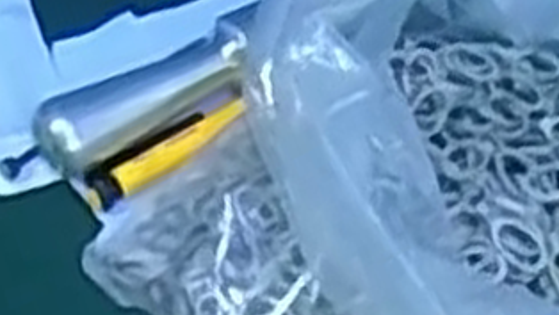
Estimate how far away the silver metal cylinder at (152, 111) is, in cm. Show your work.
Edges: (37, 144), (247, 39)
Actual span ≈ 6.5 cm
Span in the image = sqrt((247 - 37)^2 + (144 - 39)^2) = 235 px
Focal length ≈ 1430 px
Distance from the camera = focal length * actual span / span in the image = 1430 * 6.5 / 235 = 39.6 cm
